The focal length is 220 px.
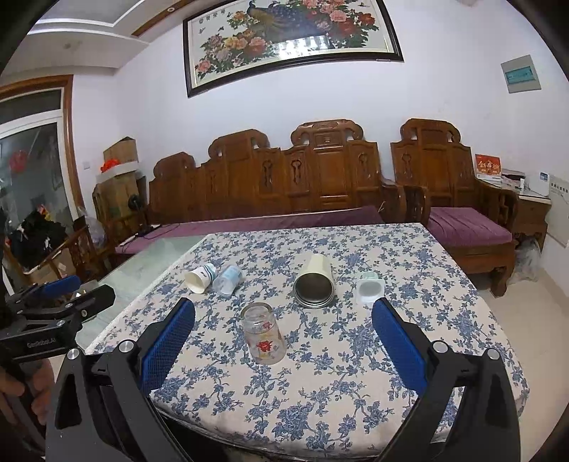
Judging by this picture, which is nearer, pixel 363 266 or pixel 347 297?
pixel 347 297

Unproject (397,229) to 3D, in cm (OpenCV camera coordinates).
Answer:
(45.3, -3.9, 78.4)

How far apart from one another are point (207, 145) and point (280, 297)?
5.355 feet

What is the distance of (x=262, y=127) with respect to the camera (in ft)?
5.018

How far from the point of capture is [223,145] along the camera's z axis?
5.332 feet

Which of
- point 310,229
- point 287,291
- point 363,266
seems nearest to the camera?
point 287,291

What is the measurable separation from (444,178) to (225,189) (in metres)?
1.705

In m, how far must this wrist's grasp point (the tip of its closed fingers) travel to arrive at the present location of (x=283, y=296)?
0.412

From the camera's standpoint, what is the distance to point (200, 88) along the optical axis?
1.477 meters

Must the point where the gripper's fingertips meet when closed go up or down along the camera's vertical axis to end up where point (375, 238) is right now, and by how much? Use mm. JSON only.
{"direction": "up", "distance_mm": 40}

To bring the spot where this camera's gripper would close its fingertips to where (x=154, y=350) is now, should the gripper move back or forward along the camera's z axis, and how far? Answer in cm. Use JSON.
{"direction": "back", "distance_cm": 6.1}

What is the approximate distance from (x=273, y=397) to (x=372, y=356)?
0.596ft

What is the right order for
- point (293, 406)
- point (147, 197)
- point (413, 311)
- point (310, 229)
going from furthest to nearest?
point (147, 197) > point (310, 229) > point (413, 311) > point (293, 406)

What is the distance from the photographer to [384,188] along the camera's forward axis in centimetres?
120.2

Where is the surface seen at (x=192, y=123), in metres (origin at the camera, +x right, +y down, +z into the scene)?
(-0.801, -1.028, 1.631)

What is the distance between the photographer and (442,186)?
1.246m

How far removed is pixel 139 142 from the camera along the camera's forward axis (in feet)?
5.969

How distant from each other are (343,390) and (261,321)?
0.175 meters

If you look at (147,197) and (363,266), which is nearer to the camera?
(363,266)

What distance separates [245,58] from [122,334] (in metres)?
1.939

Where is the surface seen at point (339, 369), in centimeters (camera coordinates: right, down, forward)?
(9.4, 21.8, 31.2)

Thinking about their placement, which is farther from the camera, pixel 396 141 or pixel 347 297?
pixel 396 141

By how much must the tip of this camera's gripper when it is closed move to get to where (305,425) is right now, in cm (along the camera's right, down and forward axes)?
(3.1, 22.7, 9.6)

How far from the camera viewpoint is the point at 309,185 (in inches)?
59.95

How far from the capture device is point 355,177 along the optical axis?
1.424m

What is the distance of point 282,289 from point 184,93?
1972 millimetres

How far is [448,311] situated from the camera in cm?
35.6
